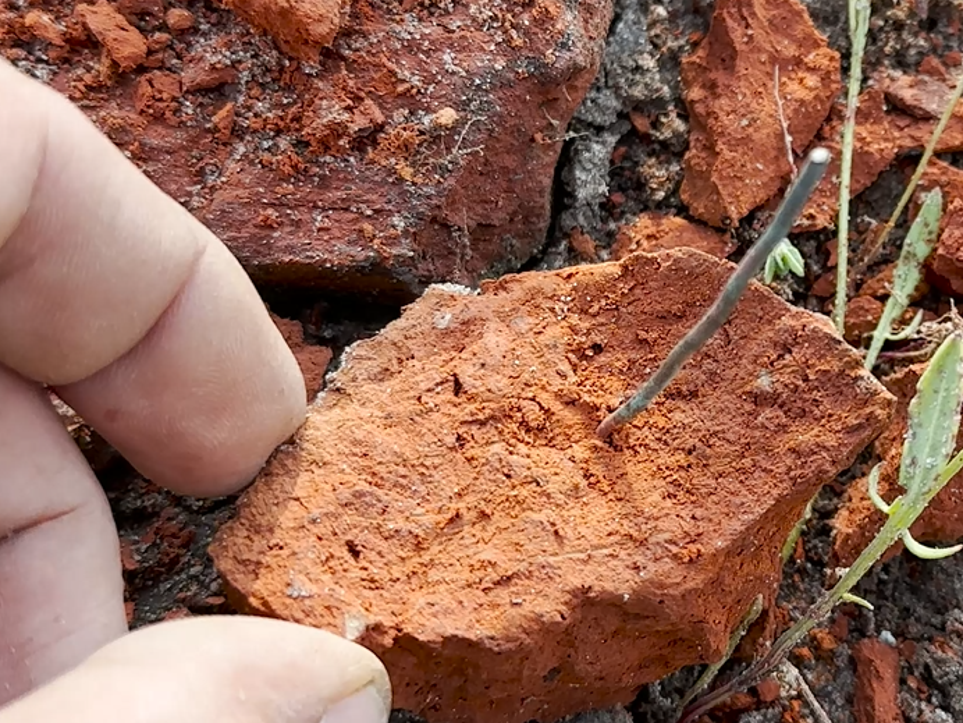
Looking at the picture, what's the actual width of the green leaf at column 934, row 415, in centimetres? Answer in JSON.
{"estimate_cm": 0.6}
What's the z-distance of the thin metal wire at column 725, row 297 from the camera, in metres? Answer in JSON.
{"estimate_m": 0.150}
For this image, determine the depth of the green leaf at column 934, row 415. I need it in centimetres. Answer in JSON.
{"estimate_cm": 15.8}
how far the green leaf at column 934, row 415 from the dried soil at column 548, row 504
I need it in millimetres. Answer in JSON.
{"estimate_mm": 44}
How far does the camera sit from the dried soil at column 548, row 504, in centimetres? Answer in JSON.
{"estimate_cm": 16.8}
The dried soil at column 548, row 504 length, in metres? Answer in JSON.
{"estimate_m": 0.077}
